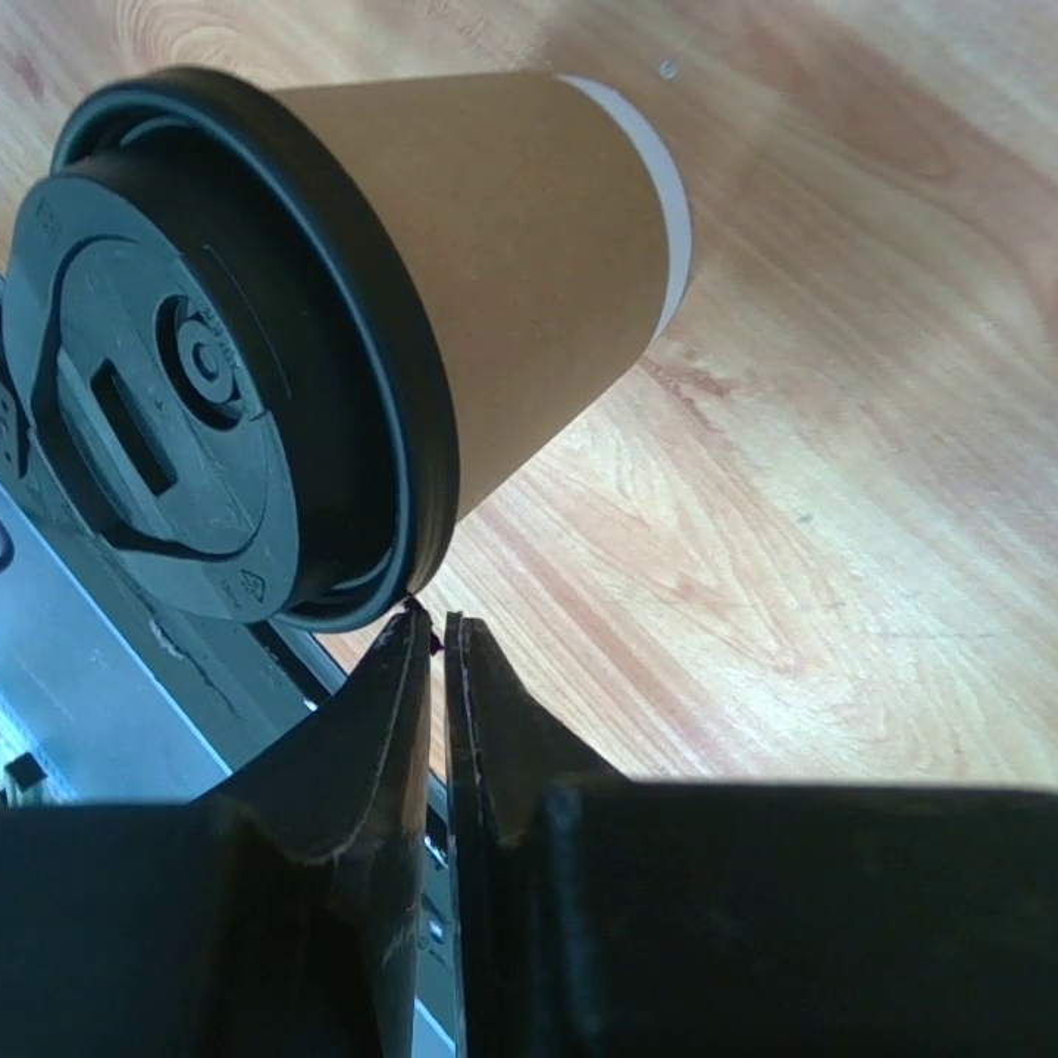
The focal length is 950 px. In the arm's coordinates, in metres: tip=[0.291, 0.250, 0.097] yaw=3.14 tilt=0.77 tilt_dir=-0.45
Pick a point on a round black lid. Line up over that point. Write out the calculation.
Round black lid: at (222, 357)
Where the gripper would land: (700, 439)
Offset right in the image ≈ -0.015 m
Offset up in the image ≈ 0.049 m
Image right, in the arm's axes = (cos(yaw), sin(yaw)) = (cos(3.14), sin(3.14)) = (-1.000, 0.002)
Image up, in the arm's axes = (-sin(yaw), cos(yaw)) = (-0.002, -1.000)
Move = offset right × image right + offset up × image up = -0.015 × (-1.000, 0.002) + 0.049 × (-0.002, -1.000) = (0.015, -0.049) m
New position = tip + move = (0.291, 0.250) + (0.015, -0.049) = (0.306, 0.201) m
Distance to move = √(0.015² + (-0.049)²) = 0.051 m
Lined up before the move (within 0.02 m)? 0.051 ≥ 0.02, so no
